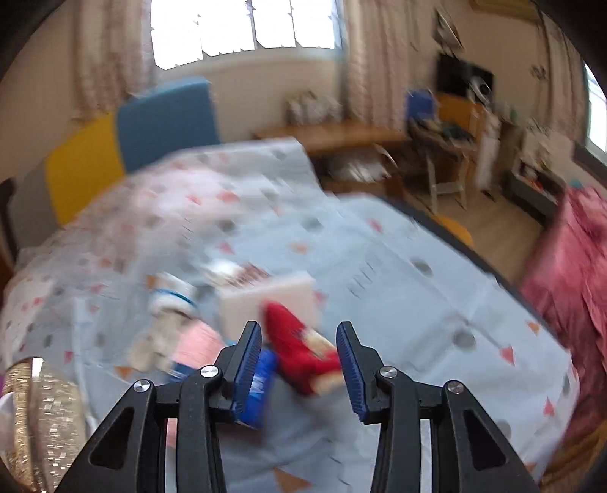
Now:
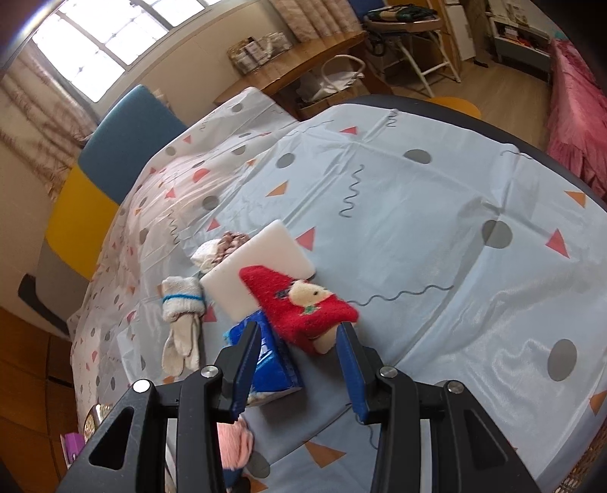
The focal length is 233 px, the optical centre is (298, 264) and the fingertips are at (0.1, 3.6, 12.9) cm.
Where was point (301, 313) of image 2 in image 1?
[310, 354]
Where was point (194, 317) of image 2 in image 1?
[183, 320]
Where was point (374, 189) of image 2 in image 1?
[382, 280]
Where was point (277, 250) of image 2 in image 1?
[299, 298]
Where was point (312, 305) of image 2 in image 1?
[319, 351]
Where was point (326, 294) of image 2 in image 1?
[331, 346]
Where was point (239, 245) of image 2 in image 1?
[261, 279]
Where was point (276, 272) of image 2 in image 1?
[293, 315]
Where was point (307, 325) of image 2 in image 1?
[317, 365]
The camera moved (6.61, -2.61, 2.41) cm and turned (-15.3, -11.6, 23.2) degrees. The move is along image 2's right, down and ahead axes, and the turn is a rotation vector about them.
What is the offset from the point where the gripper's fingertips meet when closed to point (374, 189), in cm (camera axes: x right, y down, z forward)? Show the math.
In image 1: (382, 280)
Lens distortion: small
Without the rotation = (382, 280) rotated by (15.3, 11.6, -23.2) degrees = (430, 167)
Disparity in x = 430 - 374 = 56 px
Pixels from centre = 430 - 298 = 132 px
Depth = (focal length · move right - pixels from centre · move ahead) / disparity = (233 · 6.61 - 132 · 2.41) / 56 = (1540.13 - 318.12) / 56 = 1222.01 / 56 = 21.8 cm
Right of the camera ≈ 7.7 cm
Down from the camera ≈ -7.7 cm
Offset = (right, down, depth) - fingertips = (7.7, -7.7, 21.8) - (0.1, 3.6, 12.9) = (7.6, -11.3, 8.9) cm
Between the fingers? no
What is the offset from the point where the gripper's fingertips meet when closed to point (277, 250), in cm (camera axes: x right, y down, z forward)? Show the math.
In image 1: (299, 298)
Lens distortion: small
Without the rotation = (299, 298) rotated by (15.3, 11.6, -23.2) degrees = (347, 224)
Disparity in x = 347 - 277 = 70 px
Pixels from centre = 347 - 298 = 49 px
Depth = (focal length · move right - pixels from centre · move ahead) / disparity = (233 · 6.61 - 49 · 2.41) / 70 = (1540.13 - 118.09) / 70 = 1422.04 / 70 = 20.3 cm
Right of the camera = (x - centre x) · depth / focal length = (277 - 298) · 20.3 / 233 = -1.8 cm
Down from the camera = (y - centre y) · depth / focal length = (250 - 264) · 20.3 / 233 = -1.2 cm
Offset = (right, down, depth) - fingertips = (-1.8, -1.2, 20.3) - (0.1, 3.6, 12.9) = (-1.9, -4.8, 7.4) cm
Between the fingers? no
